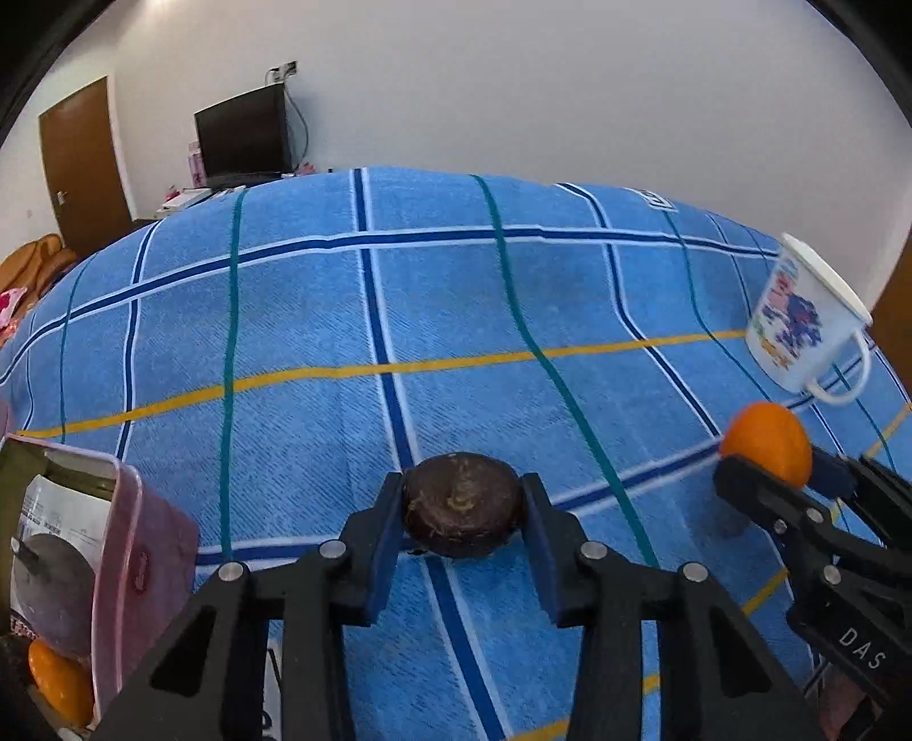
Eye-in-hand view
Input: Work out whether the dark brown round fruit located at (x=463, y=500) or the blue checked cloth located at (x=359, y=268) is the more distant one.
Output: blue checked cloth
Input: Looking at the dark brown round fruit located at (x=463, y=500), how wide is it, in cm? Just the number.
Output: 3.6
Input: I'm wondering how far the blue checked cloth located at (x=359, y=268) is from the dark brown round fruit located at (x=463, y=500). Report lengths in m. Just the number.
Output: 0.132
